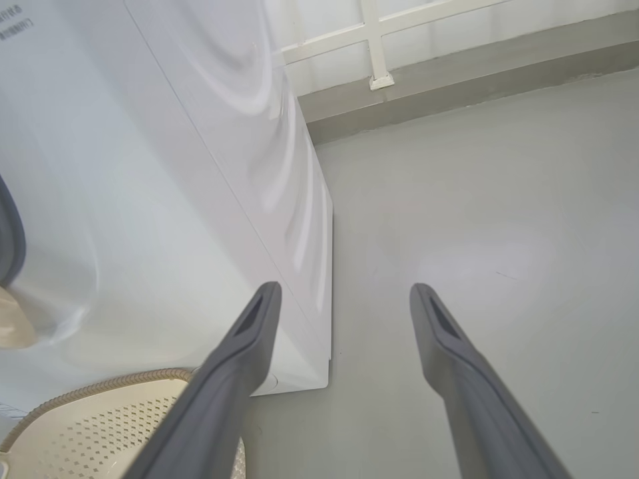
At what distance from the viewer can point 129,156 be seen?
0.684 ft

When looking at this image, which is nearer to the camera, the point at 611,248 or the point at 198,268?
the point at 198,268

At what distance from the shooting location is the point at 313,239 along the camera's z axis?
1.721 ft

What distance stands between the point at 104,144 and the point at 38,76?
4.3 cm

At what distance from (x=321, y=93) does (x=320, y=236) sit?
2.486 ft

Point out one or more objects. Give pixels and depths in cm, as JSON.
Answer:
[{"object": "grey seal", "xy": [4, 219], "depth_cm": 26.9}]

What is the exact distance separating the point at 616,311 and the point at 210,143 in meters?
0.542

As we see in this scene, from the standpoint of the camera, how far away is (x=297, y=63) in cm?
109.7

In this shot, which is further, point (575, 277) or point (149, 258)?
point (575, 277)

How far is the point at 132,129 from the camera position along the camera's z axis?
19.8 cm

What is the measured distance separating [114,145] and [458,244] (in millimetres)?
541

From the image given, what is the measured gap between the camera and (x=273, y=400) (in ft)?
1.543

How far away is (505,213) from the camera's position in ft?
1.994

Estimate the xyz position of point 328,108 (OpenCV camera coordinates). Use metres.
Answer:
(0.026, -0.403, 1.038)

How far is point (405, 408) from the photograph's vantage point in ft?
1.337

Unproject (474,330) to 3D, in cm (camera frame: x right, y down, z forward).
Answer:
(22.6, 13.4, 45.7)

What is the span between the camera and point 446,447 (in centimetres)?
35.8
